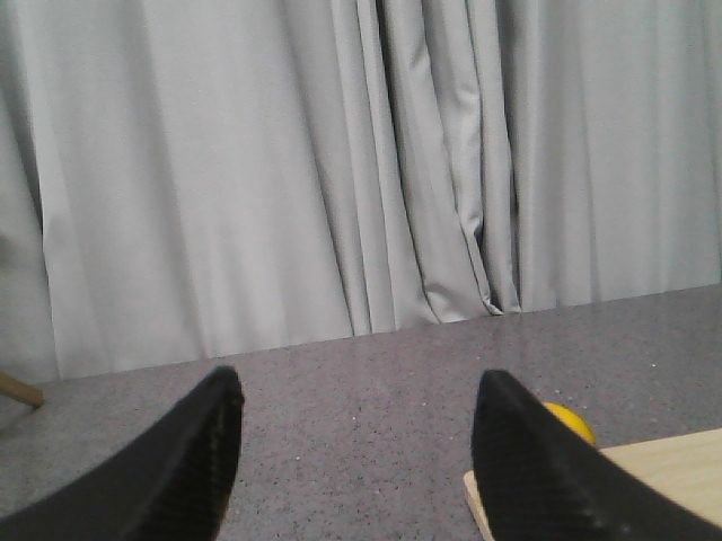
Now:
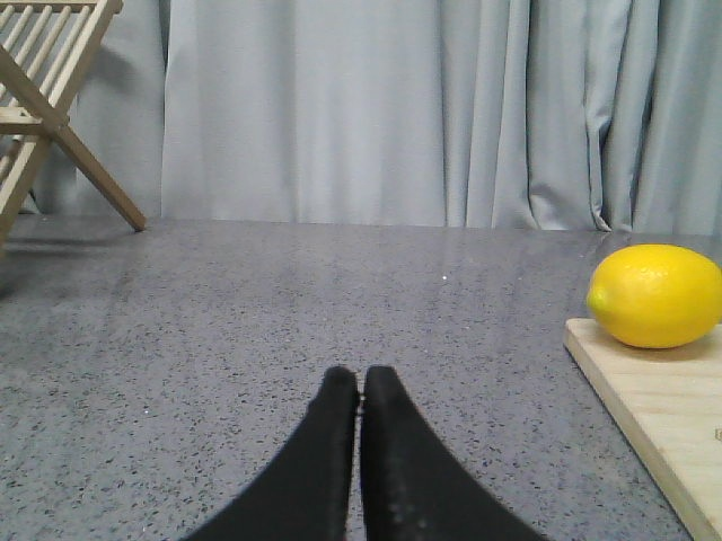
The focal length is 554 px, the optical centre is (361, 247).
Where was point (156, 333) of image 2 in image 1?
out of view
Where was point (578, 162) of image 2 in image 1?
[462, 261]
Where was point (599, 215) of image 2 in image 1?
[490, 303]
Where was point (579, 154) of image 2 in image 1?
[461, 254]
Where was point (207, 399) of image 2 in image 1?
out of view
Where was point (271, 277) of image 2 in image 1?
hidden
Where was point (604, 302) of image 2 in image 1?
hidden
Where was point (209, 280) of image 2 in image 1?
hidden
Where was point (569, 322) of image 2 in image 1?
[465, 477]
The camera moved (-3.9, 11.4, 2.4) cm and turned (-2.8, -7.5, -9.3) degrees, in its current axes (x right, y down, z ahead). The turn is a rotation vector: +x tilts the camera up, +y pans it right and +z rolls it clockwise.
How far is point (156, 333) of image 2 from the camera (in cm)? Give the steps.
Match in image 1: out of view, so can't triangulate
Depth by eye ≈ 40.3 cm
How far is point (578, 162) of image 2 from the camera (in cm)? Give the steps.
Match in image 1: (462, 261)
Lens distortion: small
With the camera's turn undone = (462, 261) rotated by (2.8, 7.5, 9.3) degrees = (537, 257)
Parallax in y = 257 − 162 = 95 px
Pixels from centre = 257 − 247 = 10 px
Depth = (focal length × move down − pixels from centre × move ahead) / parallax = (554 × 11.4 − 10 × 2.4) / 95 = (6315.6 − 24) / 95 = 6291.6 / 95 = 66.2 cm
